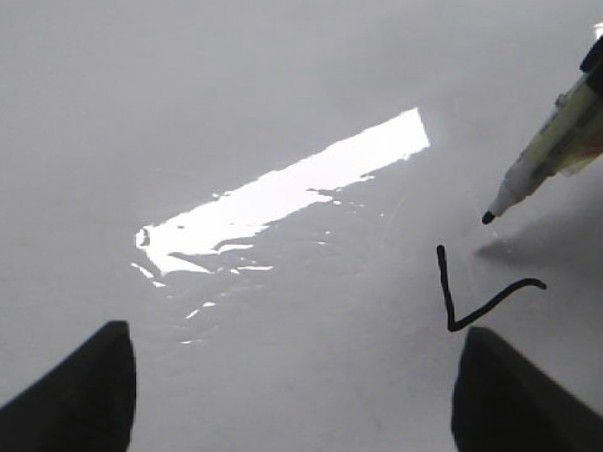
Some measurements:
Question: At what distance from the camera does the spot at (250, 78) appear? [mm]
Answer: That's 346 mm.

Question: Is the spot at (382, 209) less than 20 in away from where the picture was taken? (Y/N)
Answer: Y

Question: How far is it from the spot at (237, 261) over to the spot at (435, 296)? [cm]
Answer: I'd say 9.6 cm.

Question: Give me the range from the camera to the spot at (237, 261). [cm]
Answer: The camera is 29.9 cm from the spot at (237, 261).

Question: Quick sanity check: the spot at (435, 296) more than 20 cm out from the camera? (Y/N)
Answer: Y

